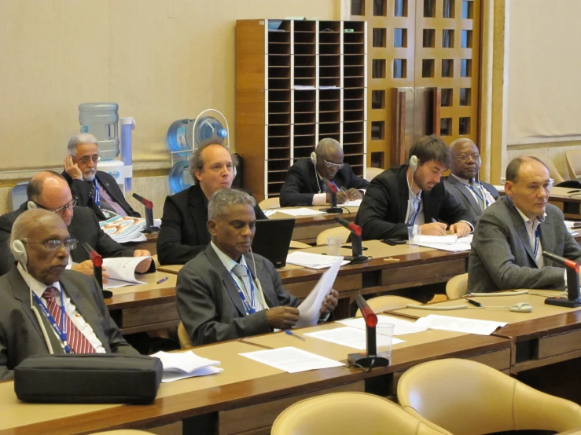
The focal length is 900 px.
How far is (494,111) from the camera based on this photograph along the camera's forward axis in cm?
1112

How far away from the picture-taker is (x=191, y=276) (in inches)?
135

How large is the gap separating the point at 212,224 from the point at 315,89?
215 inches

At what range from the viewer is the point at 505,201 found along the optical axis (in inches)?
169

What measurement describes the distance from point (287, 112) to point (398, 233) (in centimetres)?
346

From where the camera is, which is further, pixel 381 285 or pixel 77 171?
pixel 77 171

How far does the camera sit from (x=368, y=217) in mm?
5691

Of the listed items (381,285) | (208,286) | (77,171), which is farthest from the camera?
(77,171)

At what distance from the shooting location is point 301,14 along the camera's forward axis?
927 centimetres

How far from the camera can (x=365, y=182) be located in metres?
7.75

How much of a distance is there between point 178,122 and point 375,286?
412 cm

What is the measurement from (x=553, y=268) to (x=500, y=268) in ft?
0.82

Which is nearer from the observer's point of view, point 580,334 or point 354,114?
point 580,334

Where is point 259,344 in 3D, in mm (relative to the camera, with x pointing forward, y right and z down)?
(3188, -109, 450)

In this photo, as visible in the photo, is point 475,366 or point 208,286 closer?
point 475,366

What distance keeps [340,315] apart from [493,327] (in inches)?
53.4

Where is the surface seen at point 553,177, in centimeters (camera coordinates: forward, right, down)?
(1062, 310, -48)

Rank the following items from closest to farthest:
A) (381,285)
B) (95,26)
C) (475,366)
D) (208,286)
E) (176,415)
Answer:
(176,415)
(475,366)
(208,286)
(381,285)
(95,26)

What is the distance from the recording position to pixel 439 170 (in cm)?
558

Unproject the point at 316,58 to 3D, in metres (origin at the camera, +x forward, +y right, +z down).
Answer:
(8.78, 0.25, -1.55)

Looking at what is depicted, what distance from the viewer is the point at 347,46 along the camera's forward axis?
30.2ft

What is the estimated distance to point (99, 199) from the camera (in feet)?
22.0

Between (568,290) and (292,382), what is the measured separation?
164 centimetres
